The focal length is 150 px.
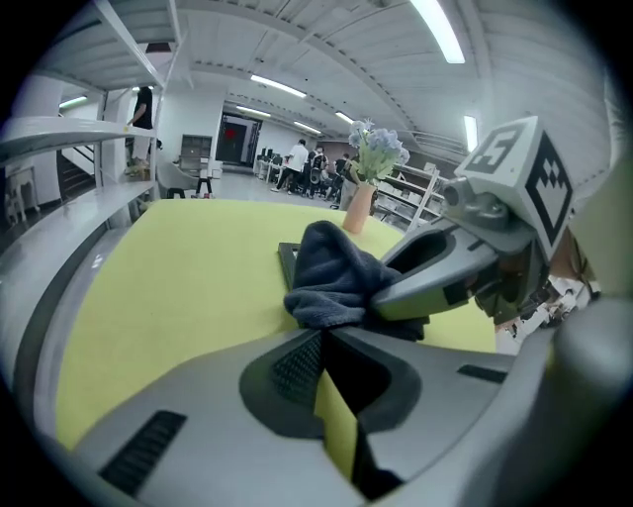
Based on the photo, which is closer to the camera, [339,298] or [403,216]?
[339,298]

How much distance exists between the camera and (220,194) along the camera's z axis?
2730mm

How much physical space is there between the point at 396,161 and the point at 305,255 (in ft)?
1.283

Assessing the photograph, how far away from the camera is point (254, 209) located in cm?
35.1

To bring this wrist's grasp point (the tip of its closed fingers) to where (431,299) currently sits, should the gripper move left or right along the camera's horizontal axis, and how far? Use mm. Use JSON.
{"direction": "right", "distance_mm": 66}

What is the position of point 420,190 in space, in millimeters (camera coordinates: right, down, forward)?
(2685, -1620, 3302)

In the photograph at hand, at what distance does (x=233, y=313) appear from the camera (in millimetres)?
122

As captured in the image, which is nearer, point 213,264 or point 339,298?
point 339,298

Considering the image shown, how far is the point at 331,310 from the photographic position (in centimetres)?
9.6

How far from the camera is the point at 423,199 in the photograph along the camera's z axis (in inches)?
123.75

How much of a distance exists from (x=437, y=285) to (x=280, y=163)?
539.2 centimetres

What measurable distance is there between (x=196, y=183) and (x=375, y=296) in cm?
166.9

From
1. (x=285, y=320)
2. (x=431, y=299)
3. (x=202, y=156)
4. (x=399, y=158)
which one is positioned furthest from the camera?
(x=202, y=156)

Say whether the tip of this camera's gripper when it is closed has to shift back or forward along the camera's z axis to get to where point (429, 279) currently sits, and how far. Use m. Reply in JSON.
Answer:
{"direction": "back", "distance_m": 0.027}

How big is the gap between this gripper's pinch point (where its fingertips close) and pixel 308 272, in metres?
0.041

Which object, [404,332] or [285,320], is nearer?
[404,332]

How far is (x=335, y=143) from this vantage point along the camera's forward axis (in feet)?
15.752

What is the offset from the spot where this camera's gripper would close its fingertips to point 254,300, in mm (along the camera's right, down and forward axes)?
(-74, -3, 33)

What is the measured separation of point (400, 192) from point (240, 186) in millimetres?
4444

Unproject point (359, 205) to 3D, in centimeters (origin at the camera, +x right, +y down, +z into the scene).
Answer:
(10.6, -12.1, 36.8)

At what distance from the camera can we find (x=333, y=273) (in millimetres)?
112

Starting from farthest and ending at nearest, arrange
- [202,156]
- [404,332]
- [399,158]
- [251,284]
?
[202,156]
[399,158]
[251,284]
[404,332]

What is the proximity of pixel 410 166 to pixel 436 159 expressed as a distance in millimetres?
772

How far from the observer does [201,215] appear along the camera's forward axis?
0.814 ft

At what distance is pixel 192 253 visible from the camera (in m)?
0.163

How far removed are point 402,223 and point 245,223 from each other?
4.545 metres

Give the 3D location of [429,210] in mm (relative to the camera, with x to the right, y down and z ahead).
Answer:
(2733, -1029, 3099)
